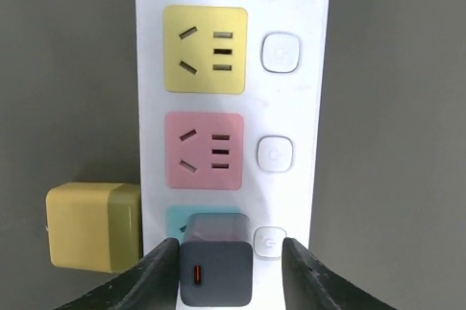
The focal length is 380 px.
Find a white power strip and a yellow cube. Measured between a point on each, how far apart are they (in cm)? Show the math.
White power strip: at (233, 76), depth ≈ 15.6 cm
Yellow cube: at (93, 226), depth ≈ 17.4 cm
Gap across the image ≈ 9.1 cm
Depth gap = 17.4 - 15.6 = 1.8 cm
Distance = √(gap across the image² + depth gap²) = √(9.1² + 1.8²) = 9.3 cm
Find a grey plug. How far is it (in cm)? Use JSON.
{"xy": [217, 273], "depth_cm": 14.1}
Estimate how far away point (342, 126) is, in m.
0.197
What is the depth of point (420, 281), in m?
0.220
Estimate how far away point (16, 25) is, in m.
0.187
